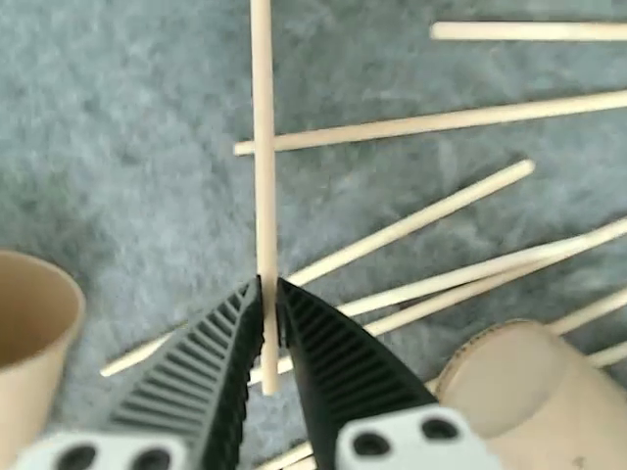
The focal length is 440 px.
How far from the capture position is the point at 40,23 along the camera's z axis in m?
0.162

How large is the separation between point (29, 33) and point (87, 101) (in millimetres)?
31

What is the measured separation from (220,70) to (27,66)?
72mm

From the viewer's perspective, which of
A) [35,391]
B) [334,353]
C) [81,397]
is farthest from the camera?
[81,397]

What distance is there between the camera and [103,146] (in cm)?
17.3

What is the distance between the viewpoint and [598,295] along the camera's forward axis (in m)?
0.184

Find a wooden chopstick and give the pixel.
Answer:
(262, 147)

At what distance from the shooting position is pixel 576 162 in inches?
6.80

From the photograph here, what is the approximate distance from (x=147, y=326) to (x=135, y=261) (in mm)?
29

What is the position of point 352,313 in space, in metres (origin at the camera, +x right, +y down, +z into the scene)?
(0.016, 0.032, 0.186)

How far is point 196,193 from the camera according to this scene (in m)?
0.177

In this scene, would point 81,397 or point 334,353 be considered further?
point 81,397

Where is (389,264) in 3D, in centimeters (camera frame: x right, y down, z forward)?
(3.2, 1.1, 18.3)

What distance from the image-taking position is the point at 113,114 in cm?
17.0

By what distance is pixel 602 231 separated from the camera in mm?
176

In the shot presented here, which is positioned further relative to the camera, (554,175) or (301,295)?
(554,175)

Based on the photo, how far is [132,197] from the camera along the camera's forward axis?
0.582 ft
